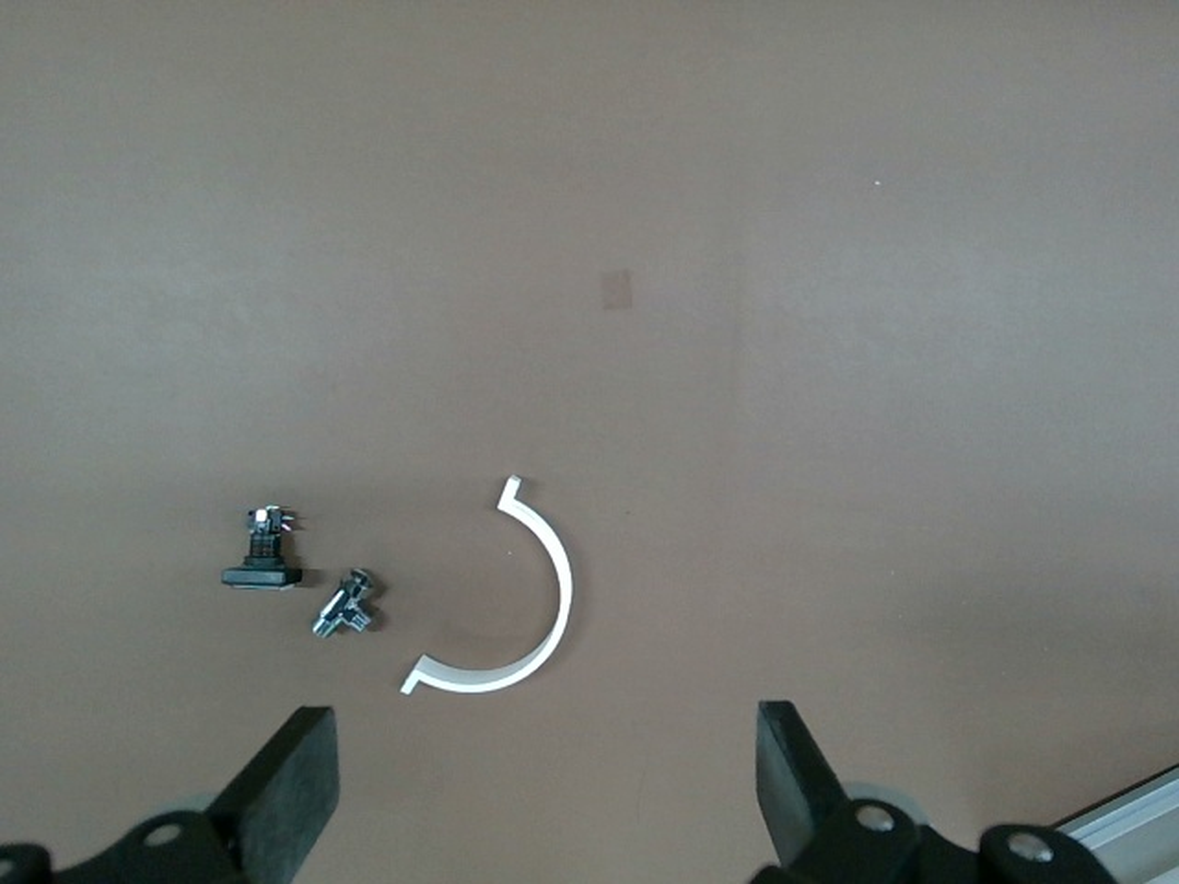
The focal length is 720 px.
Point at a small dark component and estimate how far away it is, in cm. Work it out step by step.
Location: (264, 569)
Endpoints: (261, 509), (261, 588)
Size in the image = 588 - 509 = 79 px
Real size ~ 6.2 cm
Distance = focal length * real size / size in the image = 720 * 6.2 / 79 = 56.5 cm
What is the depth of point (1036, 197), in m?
0.537
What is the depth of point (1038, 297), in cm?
54.5
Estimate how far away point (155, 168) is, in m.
0.548
